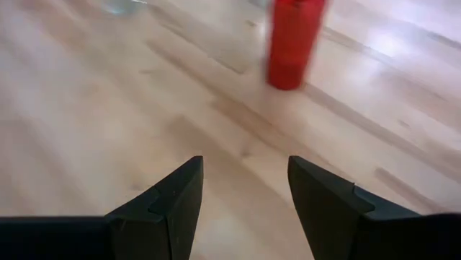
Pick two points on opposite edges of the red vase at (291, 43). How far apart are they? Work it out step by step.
True size ≈ 4.3 cm
Edges: (270, 41), (313, 45)
Apparent size = √((313 - 270)² + (45 - 41)²) = 43 px
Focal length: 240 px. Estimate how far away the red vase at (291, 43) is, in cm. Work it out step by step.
Distance from the camera = focal length · true size / apparent size = 240 · 4.3 / 43 = 24.0 cm
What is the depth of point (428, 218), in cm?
4.1
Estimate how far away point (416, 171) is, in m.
0.23
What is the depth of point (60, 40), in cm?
37.3
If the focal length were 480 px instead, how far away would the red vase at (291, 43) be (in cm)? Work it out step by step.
Distance from the camera = focal length · true size / apparent size = 480 · 4.3 / 43 = 48.0 cm
